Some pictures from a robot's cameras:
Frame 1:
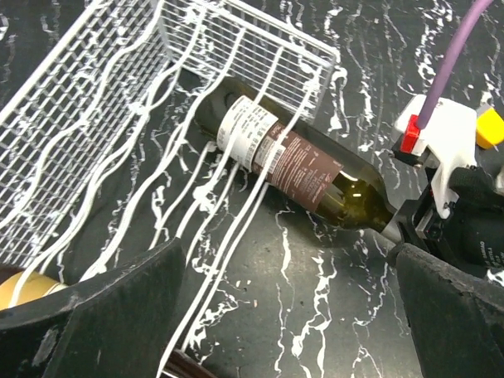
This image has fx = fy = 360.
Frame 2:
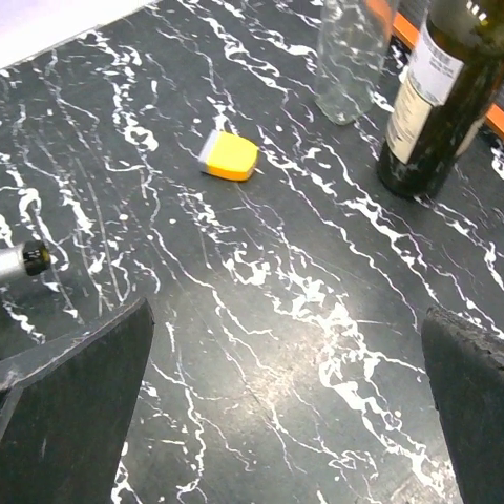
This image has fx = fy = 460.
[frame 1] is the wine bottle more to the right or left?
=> right
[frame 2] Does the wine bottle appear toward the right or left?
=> right
